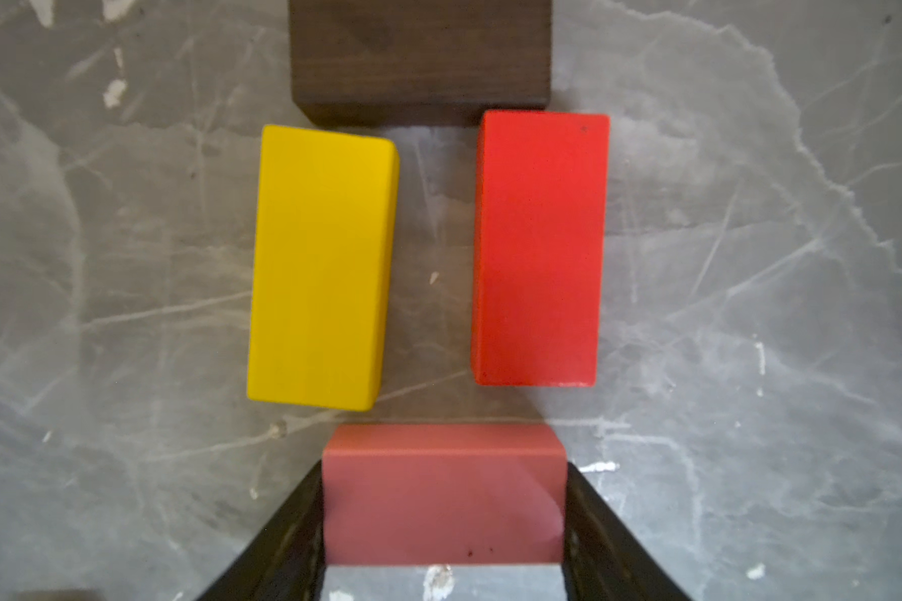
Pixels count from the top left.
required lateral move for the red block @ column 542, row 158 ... right
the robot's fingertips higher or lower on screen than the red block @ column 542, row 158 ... lower
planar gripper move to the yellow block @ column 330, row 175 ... left: 25 millimetres / up: 75 millimetres
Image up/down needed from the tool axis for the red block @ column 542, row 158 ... up
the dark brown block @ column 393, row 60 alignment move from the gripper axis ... left: 10 millimetres / up: 97 millimetres
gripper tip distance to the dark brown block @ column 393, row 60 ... 101 millimetres
